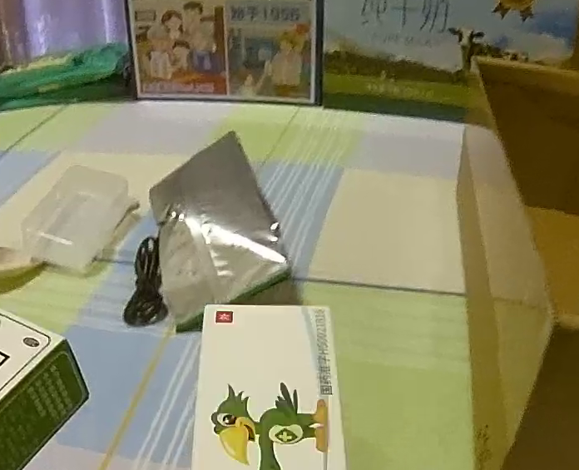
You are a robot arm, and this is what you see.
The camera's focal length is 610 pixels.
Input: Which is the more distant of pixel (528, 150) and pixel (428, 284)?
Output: pixel (528, 150)
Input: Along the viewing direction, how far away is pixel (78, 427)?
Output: 321mm
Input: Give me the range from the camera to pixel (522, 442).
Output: 227mm
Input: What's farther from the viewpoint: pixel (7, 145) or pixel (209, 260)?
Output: pixel (7, 145)
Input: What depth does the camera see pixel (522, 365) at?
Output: 228mm
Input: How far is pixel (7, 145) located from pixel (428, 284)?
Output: 486mm
